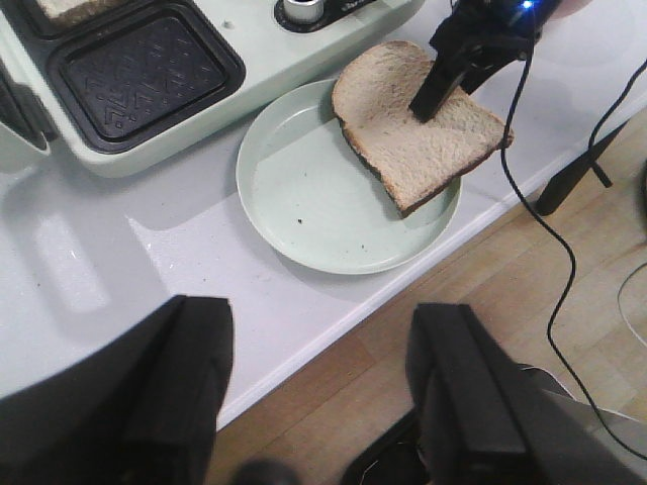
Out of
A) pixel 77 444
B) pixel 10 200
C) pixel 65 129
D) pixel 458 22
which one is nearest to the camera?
pixel 77 444

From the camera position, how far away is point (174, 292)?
39.0cm

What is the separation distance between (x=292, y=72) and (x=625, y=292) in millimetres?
1151

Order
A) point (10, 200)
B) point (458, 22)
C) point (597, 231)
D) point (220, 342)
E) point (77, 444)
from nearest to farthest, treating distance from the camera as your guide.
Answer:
point (77, 444) → point (220, 342) → point (458, 22) → point (10, 200) → point (597, 231)

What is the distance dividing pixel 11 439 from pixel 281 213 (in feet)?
1.145

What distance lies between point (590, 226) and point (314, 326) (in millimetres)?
1160

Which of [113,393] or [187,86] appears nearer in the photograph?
[113,393]

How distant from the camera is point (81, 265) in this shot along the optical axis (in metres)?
0.398

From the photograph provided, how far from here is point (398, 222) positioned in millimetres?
409

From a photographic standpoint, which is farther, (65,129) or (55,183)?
(55,183)

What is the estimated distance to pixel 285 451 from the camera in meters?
1.075

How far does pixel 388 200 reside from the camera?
41.7 cm

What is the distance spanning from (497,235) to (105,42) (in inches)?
42.88

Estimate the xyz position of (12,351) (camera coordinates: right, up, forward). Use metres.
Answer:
(-0.230, -0.096, 0.371)

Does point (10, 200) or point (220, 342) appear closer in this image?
point (220, 342)

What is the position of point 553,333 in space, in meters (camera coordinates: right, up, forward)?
(0.541, -0.265, 1.186)

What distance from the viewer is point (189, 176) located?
430mm

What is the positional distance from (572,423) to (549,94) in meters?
0.455

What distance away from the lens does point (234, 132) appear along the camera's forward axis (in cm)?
44.8

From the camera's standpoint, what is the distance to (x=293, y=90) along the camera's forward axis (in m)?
0.439

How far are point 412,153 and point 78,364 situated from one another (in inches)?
14.09

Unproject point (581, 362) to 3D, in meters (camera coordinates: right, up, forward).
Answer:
(0.593, -0.324, 1.158)

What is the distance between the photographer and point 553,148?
1.460 feet
